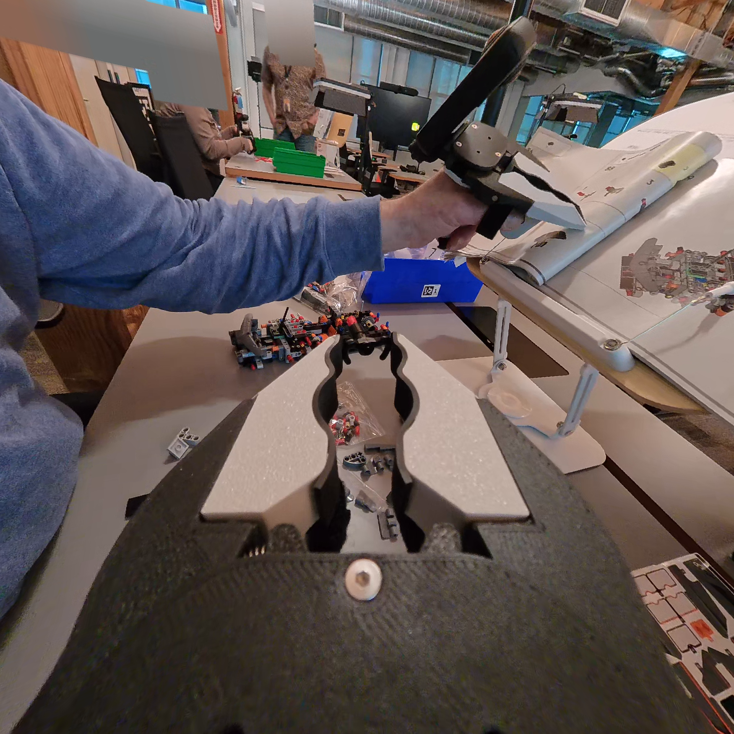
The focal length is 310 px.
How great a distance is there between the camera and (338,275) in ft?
1.311

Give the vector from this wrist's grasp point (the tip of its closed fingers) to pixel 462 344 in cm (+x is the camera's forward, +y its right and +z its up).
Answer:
(42.3, 17.8, 2.8)

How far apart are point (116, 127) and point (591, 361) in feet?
15.643

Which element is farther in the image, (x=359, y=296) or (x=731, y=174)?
(x=359, y=296)

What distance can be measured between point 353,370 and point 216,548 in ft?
1.352

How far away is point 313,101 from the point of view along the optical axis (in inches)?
63.98

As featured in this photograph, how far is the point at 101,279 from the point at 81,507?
22.0cm

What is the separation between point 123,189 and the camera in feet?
0.952

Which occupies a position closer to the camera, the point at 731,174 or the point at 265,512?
the point at 265,512

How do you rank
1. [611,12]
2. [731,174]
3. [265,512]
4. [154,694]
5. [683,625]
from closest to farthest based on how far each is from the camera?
[154,694], [265,512], [683,625], [731,174], [611,12]

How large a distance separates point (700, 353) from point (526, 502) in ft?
0.897

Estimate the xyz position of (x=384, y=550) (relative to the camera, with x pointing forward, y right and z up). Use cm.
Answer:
(27.2, 1.6, -16.2)

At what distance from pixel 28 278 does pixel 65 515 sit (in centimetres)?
20.6

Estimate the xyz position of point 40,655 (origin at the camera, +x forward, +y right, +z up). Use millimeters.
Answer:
(194, -206, -182)

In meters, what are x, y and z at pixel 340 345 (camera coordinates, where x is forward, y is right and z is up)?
(0.130, -0.011, 0.009)

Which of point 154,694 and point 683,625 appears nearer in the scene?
point 154,694

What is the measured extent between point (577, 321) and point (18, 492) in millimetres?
465

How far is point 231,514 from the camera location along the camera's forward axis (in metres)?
0.063

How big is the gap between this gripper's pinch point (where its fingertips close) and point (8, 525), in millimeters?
280

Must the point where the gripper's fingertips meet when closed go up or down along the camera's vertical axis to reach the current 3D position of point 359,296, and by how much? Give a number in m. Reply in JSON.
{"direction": "up", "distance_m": 0.127}

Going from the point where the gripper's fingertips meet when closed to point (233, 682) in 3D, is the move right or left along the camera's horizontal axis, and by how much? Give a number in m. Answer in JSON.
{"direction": "left", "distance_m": 0.018}

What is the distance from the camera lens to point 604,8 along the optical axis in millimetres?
3838

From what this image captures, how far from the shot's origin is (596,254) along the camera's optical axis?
0.314 m

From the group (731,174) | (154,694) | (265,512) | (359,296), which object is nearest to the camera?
(154,694)

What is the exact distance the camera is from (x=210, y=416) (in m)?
0.362

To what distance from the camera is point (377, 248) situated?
37.5 centimetres

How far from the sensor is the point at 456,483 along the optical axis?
0.226 feet
